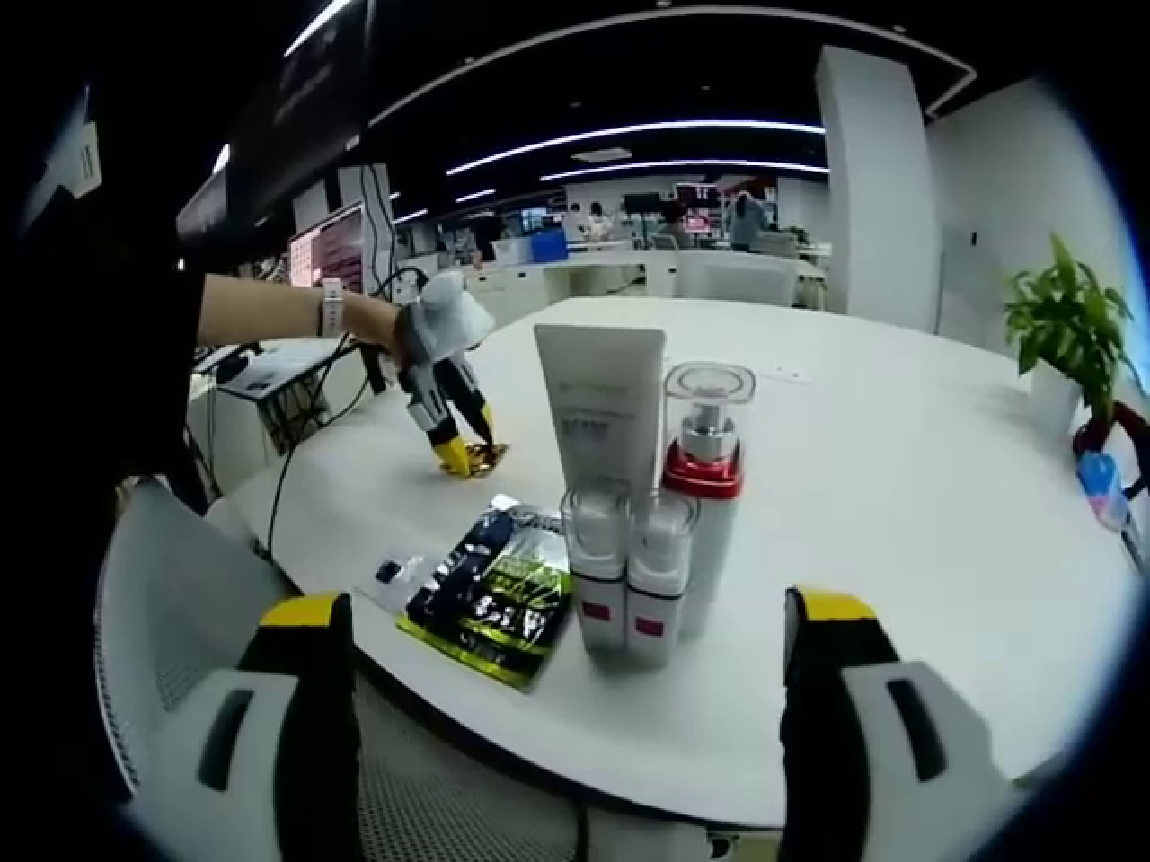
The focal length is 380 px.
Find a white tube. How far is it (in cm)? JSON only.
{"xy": [599, 415], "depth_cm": 16.6}
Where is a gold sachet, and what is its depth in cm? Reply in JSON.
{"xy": [484, 462], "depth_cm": 41.2}
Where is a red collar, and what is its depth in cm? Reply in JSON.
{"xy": [705, 482], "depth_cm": 15.1}
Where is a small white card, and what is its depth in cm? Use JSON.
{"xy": [385, 570], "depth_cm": 28.3}
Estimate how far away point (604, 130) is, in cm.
353.9
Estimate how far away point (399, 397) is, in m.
0.626
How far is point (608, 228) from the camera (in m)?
4.940
